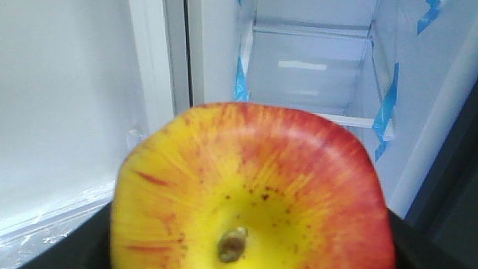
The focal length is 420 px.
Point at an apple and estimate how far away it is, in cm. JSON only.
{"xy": [250, 229], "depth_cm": 8.4}
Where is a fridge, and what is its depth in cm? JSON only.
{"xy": [318, 77], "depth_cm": 104.8}
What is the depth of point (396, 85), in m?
0.730
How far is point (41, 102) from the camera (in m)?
0.416
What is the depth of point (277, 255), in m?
0.085
